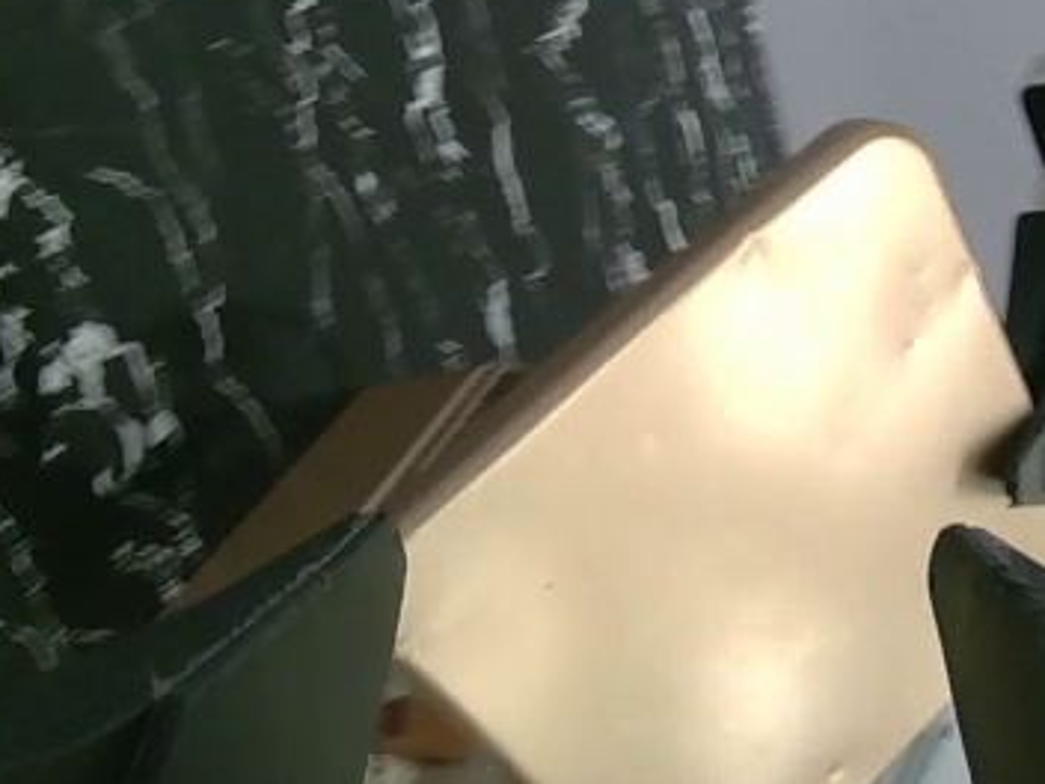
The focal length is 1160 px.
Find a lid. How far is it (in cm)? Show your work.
Location: (666, 562)
Edge pixels: (514, 767), (985, 297)
Span in pixels = sqrt((985 - 514)**2 + (767 - 297)**2) = 665 px
Physical span ~ 17.8 cm
Depth = focal length * physical span / span in pixels = 1160 * 17.8 / 665 = 31.0 cm
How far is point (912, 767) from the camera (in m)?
0.85
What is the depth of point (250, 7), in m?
0.38
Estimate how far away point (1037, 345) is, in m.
0.38
